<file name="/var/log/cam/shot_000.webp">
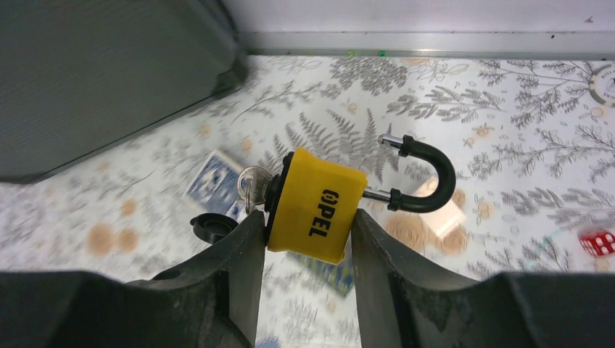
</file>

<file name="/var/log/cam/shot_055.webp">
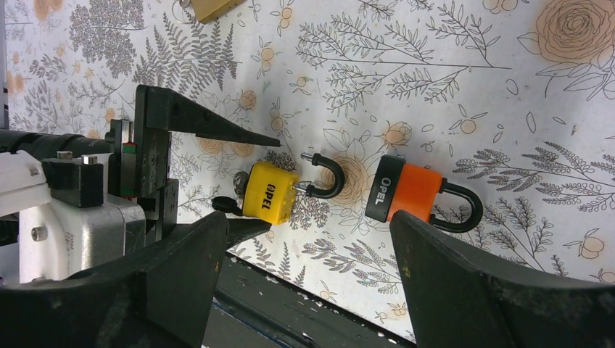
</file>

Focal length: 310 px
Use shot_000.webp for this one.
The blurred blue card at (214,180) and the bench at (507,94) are 307 mm apart.
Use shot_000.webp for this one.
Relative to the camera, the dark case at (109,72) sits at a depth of 263 mm.
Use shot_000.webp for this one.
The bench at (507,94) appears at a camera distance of 299 mm.
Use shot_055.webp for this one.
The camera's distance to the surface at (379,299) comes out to 251 mm.
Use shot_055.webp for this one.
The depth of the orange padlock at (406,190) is 209 mm.
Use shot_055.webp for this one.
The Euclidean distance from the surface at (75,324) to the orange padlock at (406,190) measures 187 mm.
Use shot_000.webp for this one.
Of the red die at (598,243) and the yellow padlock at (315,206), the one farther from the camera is the red die.
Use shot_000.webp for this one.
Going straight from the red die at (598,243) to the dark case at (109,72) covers 441 mm.
